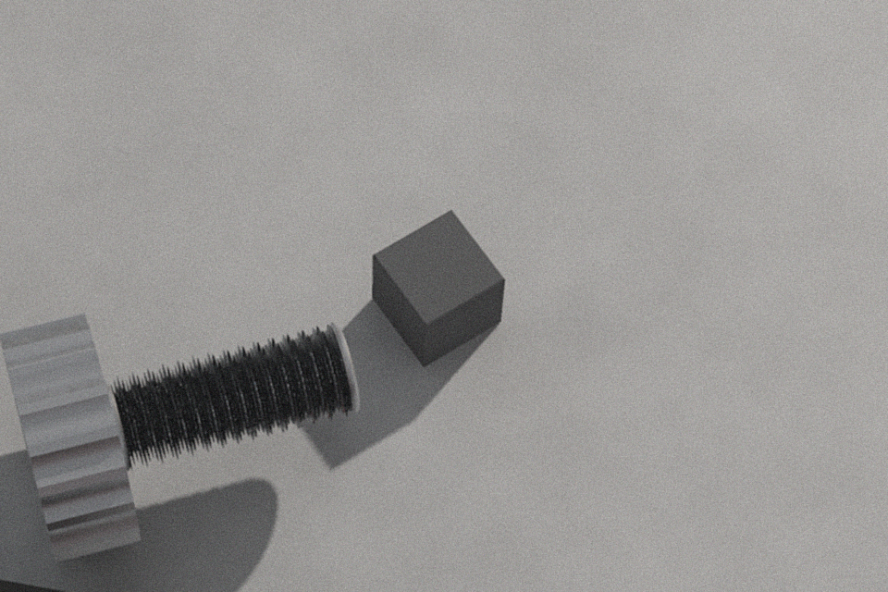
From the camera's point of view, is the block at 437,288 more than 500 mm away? Yep.
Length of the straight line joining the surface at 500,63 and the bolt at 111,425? Approximately 145 mm.
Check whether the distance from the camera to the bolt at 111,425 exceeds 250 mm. Yep.
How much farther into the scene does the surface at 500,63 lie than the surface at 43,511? Approximately 92 mm.
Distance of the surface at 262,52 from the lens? Approximately 661 mm.
